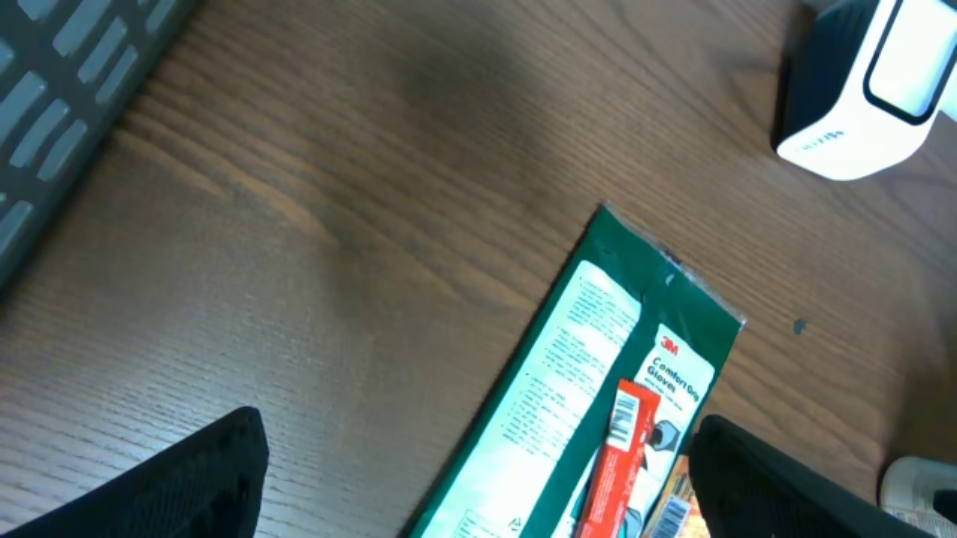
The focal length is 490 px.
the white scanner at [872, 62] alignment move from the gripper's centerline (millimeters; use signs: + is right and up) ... (270, 56)
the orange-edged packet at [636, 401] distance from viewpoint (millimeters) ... 302
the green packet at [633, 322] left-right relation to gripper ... right
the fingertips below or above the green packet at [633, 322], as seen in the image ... below
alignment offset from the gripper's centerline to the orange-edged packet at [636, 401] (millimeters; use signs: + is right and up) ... (97, -134)
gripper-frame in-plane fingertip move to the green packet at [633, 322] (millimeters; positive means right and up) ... (97, -95)
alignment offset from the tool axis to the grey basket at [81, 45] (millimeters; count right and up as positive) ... (-131, 69)
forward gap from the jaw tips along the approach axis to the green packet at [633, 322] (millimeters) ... 195
